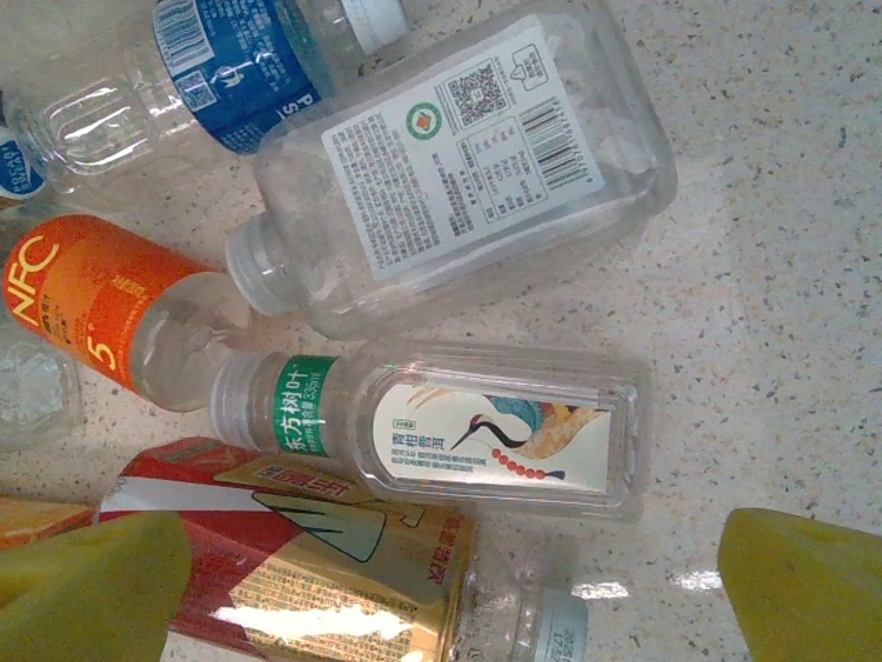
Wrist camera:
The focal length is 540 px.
Seen from the camera, the orange-label bottle at (84, 279) lies at a depth of 200 millimetres.
Side to side, the width of the orange NFC bottle at (139, 311) is about 53 millimetres.
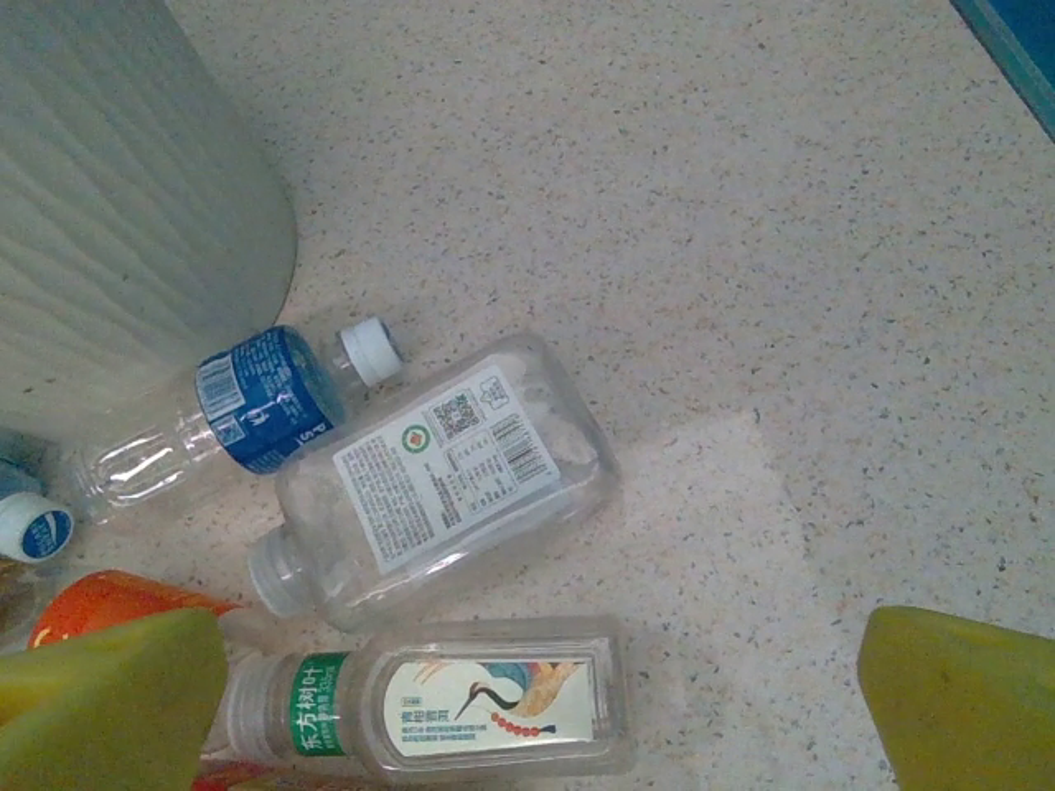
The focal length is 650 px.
Seen from the camera, the blue-labelled bottle at (266, 396) lies at a depth of 290 millimetres.
Side to side, the width of the white-labelled bottle at (488, 457) is about 87 millimetres.
